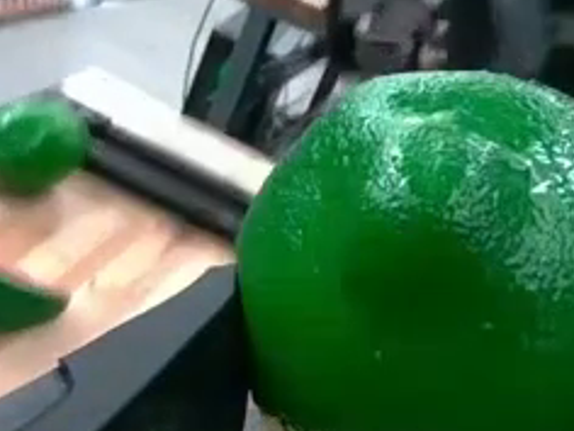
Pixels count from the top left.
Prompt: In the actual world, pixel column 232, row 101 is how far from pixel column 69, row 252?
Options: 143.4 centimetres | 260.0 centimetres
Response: 143.4 centimetres

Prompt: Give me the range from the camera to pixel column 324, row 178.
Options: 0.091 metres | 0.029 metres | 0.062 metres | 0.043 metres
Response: 0.091 metres

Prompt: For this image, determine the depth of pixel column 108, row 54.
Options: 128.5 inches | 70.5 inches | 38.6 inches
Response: 128.5 inches

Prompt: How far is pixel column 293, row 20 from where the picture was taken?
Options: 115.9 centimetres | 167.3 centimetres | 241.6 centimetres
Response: 167.3 centimetres

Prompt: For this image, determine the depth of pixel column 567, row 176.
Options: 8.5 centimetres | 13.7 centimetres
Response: 8.5 centimetres

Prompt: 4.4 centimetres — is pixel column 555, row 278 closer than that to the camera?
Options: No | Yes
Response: No

